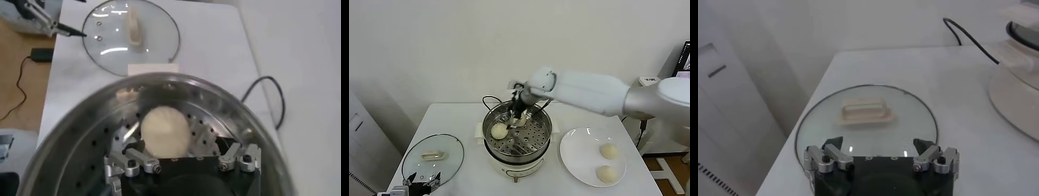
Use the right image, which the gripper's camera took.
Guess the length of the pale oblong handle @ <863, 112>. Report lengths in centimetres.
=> 9.6 centimetres.
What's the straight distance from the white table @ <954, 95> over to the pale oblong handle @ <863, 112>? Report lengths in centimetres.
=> 23.2 centimetres.
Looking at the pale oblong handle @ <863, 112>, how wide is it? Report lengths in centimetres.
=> 4.6 centimetres.
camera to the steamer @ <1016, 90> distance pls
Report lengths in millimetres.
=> 303 millimetres.
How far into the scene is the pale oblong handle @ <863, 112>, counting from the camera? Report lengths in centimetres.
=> 32.7 centimetres.
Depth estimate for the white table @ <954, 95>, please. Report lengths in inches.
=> 16.3 inches.
